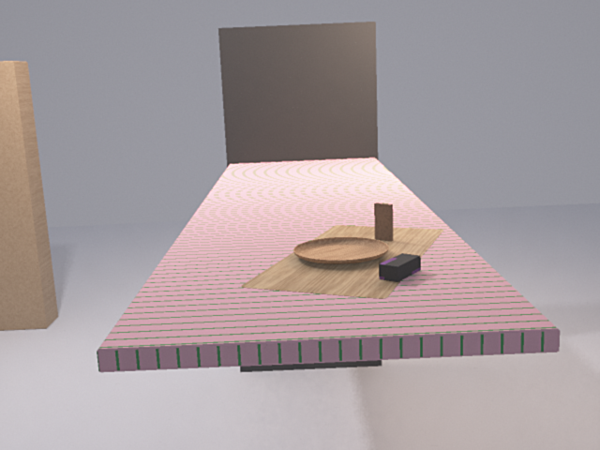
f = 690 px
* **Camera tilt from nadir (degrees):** 78
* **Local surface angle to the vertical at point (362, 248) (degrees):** 88
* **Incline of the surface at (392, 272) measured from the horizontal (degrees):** 90
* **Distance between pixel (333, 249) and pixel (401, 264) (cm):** 21
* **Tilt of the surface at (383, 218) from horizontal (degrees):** 90
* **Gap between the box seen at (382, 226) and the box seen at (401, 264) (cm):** 18
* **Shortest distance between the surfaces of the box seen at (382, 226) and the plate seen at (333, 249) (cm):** 5
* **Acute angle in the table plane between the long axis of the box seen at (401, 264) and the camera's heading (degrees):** 37
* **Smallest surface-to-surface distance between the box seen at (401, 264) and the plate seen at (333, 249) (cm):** 5
